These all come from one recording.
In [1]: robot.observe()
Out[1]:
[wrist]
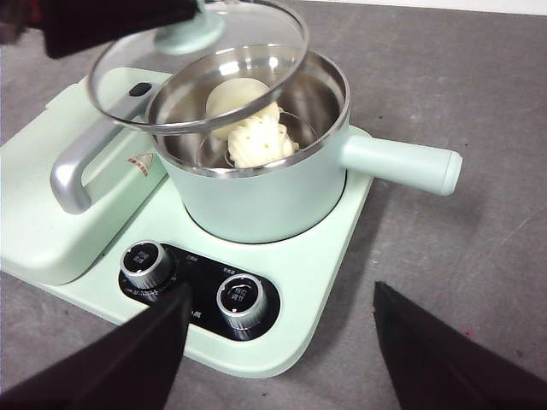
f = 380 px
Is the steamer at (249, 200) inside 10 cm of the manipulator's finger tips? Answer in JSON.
{"estimate": false}
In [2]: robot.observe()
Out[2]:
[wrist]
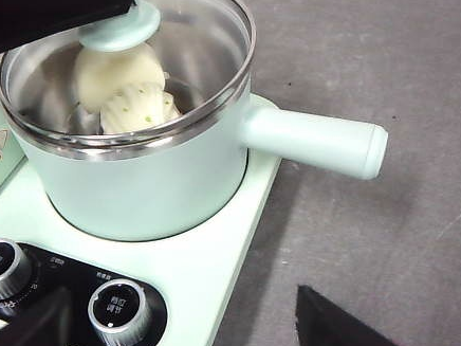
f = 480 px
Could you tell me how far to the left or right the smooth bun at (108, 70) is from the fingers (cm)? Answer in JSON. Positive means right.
{"right_cm": -4.9}
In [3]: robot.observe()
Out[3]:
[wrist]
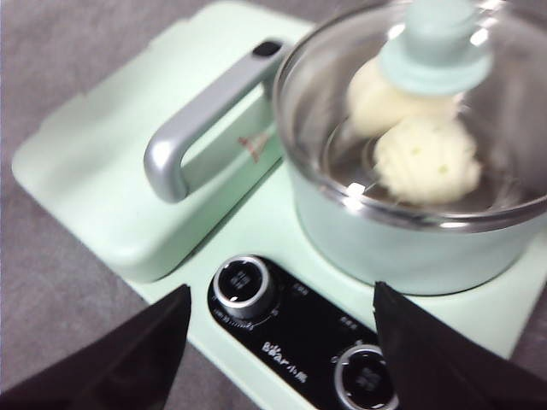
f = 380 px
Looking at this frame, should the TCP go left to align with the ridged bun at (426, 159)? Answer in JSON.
{"estimate": false}
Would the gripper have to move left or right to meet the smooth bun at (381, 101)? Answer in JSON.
{"estimate": "right"}
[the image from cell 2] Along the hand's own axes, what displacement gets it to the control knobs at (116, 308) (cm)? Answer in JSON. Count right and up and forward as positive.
{"right_cm": -3.6, "up_cm": -8.4, "forward_cm": 11.7}
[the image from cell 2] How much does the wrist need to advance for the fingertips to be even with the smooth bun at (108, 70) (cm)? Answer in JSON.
{"estimate_cm": 22.6}
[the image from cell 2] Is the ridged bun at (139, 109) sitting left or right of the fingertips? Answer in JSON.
{"estimate": "left"}
